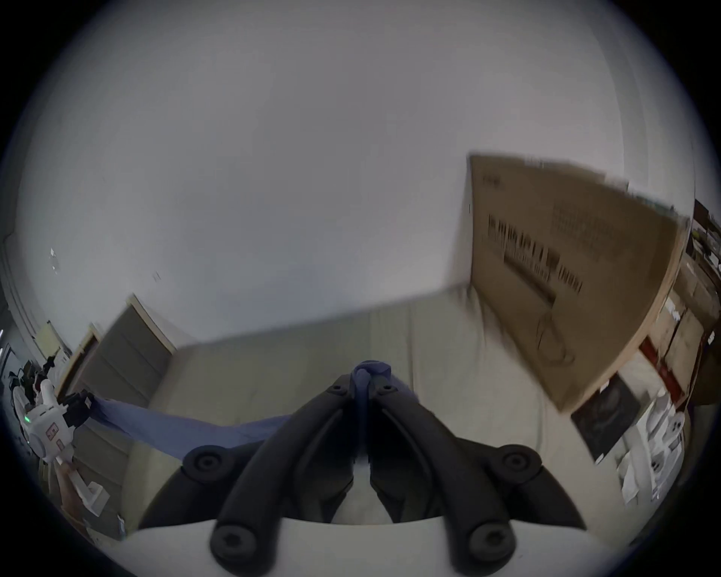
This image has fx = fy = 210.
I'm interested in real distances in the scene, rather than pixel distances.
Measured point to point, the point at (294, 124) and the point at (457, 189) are 518 mm apart.
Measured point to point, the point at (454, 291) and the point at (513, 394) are 437 mm apart.
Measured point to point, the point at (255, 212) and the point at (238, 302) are 362 mm apart.
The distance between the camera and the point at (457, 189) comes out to 585 mm.
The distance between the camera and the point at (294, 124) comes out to 440 mm.
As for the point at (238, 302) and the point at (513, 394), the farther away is the point at (238, 302).
